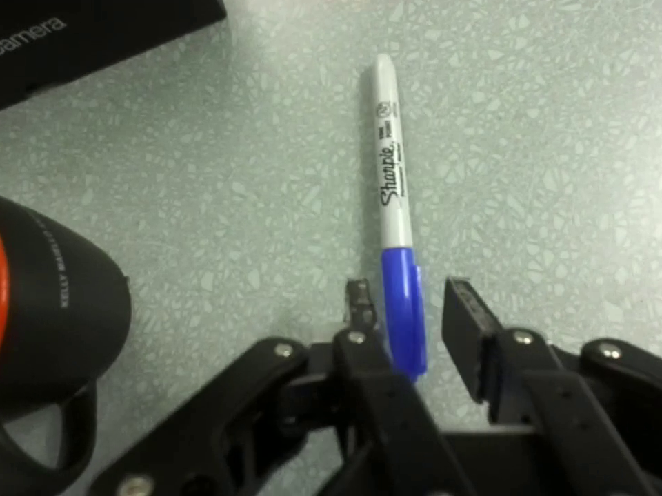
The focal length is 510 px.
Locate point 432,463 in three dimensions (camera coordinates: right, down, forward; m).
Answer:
(0.015, 0.033, 0.077)

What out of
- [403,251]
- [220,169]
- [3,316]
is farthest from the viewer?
[220,169]

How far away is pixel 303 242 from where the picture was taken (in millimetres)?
220

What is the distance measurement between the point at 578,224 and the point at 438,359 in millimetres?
77

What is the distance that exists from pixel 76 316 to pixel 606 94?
0.730ft

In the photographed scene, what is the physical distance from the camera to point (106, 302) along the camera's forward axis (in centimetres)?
20.3

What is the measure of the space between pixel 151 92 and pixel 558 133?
185 mm

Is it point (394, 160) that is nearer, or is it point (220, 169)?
point (394, 160)

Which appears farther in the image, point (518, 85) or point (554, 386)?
point (518, 85)

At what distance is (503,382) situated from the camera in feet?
0.39

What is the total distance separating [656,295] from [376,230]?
108 mm

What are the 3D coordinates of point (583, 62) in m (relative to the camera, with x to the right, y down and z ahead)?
(0.104, -0.076, 0.212)

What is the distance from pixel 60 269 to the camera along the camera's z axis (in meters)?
0.17

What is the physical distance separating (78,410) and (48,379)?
0.03 meters

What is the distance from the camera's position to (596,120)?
0.21m

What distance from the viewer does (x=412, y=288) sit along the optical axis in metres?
0.19

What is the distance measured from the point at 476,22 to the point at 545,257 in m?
0.11

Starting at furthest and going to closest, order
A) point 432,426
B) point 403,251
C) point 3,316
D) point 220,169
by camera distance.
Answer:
1. point 220,169
2. point 403,251
3. point 3,316
4. point 432,426

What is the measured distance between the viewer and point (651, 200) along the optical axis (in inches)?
7.87

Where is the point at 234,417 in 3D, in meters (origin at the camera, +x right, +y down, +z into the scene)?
(-0.018, 0.032, 0.096)

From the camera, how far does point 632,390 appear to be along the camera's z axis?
0.11 meters

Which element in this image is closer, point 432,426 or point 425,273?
point 432,426

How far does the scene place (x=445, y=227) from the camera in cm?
21.1
